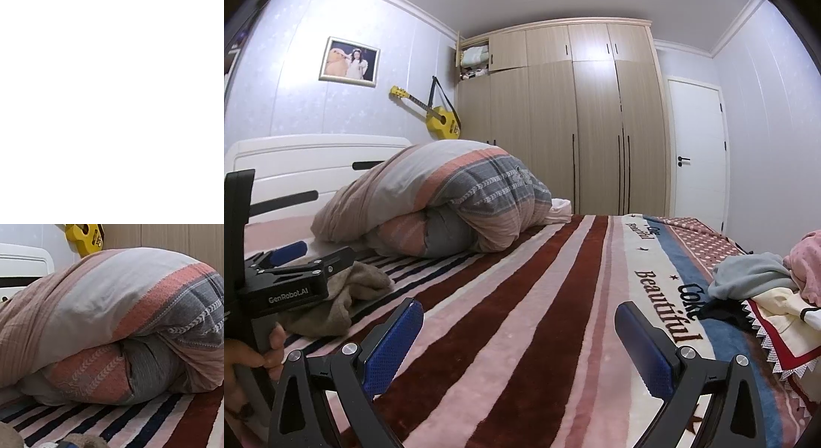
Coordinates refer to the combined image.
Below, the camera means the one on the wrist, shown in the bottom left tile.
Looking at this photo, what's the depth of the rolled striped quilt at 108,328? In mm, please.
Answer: 490mm from the camera.
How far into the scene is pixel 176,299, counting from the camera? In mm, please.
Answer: That's 463mm.
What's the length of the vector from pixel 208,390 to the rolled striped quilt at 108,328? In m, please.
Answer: About 0.290m, straight-line.
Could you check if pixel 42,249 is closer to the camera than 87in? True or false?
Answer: True
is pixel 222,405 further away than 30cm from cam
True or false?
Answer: True
